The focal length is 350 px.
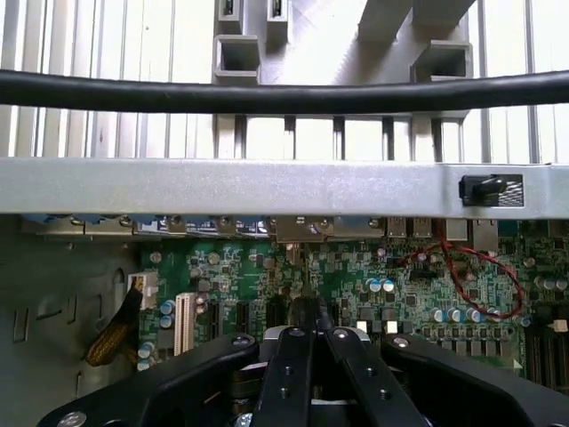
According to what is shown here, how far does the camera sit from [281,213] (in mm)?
101

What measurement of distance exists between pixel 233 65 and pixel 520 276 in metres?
0.262

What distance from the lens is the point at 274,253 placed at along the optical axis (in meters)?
0.253

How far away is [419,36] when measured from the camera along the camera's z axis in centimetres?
28.1

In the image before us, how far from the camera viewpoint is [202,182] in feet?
0.331

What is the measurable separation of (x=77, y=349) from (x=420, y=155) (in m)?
0.270

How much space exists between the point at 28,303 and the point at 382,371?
0.488 feet

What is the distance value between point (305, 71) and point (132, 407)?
26.1cm

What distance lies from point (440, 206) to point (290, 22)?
23.9 cm

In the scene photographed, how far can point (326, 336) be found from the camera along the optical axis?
0.118 m

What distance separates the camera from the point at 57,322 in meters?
0.170

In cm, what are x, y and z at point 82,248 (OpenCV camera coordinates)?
(-11.0, 1.7, 18.9)

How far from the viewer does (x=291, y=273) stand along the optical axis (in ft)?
0.825

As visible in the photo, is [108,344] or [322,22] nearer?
[108,344]

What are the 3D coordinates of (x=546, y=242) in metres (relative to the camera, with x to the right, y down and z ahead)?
(0.194, 0.018, 0.255)

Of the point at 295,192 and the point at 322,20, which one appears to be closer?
the point at 295,192

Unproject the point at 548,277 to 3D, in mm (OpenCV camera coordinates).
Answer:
(192, 43, 251)

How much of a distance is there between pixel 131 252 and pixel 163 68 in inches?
5.92

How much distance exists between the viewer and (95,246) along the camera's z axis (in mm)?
202

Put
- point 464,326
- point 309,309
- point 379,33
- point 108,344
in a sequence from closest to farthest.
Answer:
point 309,309, point 108,344, point 464,326, point 379,33

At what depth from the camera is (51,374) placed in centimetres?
16.6

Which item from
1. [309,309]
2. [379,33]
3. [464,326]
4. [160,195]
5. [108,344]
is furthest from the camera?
[379,33]

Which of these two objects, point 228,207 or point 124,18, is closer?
point 228,207
